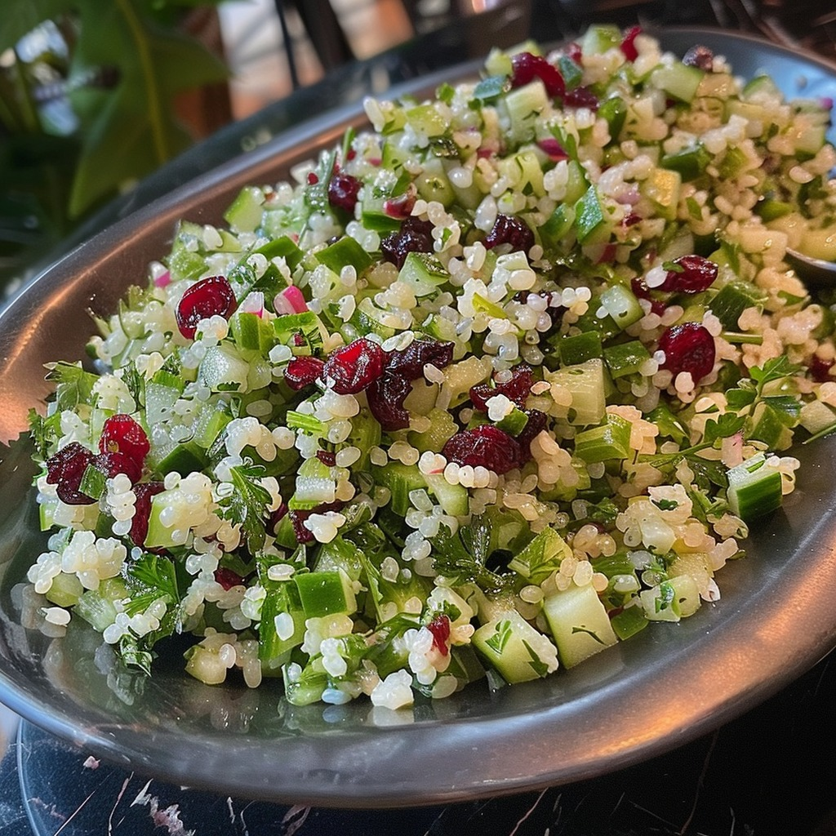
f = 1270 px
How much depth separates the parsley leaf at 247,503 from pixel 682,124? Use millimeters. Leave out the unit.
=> 59
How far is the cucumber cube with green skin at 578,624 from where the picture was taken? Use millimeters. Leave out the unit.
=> 211
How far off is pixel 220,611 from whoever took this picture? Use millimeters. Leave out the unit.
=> 226
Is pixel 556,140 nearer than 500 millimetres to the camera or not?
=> yes
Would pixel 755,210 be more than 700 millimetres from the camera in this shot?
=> no
